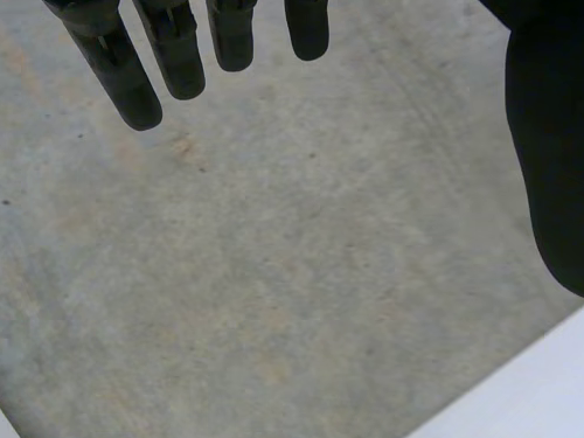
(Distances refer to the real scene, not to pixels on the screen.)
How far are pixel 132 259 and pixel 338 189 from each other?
0.784ft

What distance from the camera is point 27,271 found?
0.516 m

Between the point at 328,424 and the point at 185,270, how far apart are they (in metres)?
0.233

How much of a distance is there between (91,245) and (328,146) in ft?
0.928

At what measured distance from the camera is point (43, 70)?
0.525 meters

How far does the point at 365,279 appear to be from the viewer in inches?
19.88

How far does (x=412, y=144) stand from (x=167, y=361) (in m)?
0.363

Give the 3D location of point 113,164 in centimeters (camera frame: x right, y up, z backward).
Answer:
(-19.5, 6.0, -51.8)

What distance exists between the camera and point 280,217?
1.675 ft

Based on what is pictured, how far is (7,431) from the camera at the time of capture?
1.609 feet

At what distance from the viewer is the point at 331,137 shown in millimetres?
514

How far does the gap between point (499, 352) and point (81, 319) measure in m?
0.465

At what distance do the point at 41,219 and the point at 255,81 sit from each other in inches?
11.01

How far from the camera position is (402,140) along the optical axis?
20.14 inches

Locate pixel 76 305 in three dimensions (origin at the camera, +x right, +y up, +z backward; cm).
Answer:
(-23.5, -9.5, -51.3)

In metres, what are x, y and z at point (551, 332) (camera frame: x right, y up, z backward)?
(0.290, -0.126, -0.488)

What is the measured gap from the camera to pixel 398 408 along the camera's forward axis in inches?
19.57

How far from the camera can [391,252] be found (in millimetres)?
506
